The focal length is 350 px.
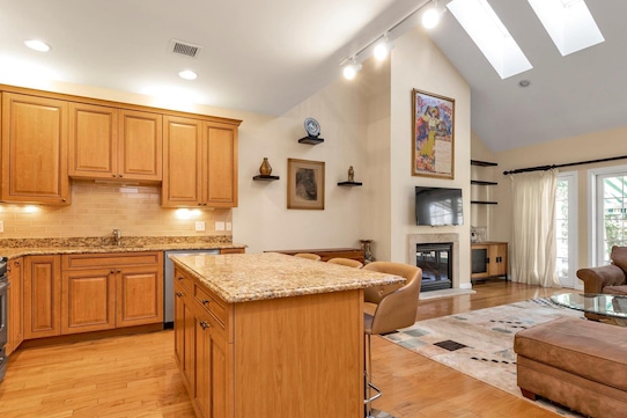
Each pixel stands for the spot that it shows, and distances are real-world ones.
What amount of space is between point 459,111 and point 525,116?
1.20 m

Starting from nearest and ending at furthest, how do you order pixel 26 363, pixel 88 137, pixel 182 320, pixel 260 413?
pixel 260 413
pixel 182 320
pixel 26 363
pixel 88 137

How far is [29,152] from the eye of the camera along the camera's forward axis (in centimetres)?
329

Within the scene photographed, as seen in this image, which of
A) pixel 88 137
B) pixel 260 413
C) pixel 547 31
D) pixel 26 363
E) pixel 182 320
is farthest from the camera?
pixel 547 31

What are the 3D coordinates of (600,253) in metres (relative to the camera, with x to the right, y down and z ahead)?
(4.72, 0.74, 6.00)

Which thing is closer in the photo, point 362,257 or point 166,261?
point 166,261

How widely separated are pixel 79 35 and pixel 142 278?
2.26m

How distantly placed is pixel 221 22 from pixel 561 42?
5082mm

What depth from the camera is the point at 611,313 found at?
8.87ft

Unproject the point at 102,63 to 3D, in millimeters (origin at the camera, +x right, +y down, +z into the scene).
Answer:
(-2020, -1386, 3230)

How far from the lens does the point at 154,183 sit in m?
4.03

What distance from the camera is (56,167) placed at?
3395mm

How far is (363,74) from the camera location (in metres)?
6.02

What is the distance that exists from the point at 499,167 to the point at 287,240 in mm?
4936

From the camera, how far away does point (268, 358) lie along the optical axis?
1.36 metres

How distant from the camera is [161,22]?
2.60 meters

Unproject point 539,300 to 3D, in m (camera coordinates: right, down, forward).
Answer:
(3.31, 1.36, 5.28)

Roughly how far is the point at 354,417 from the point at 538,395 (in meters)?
1.57

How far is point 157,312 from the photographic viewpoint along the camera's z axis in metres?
3.58

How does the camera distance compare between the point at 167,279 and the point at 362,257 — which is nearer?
the point at 167,279

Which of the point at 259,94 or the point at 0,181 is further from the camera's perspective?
the point at 259,94

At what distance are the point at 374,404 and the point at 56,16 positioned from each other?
11.6ft

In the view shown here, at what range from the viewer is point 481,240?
730 centimetres
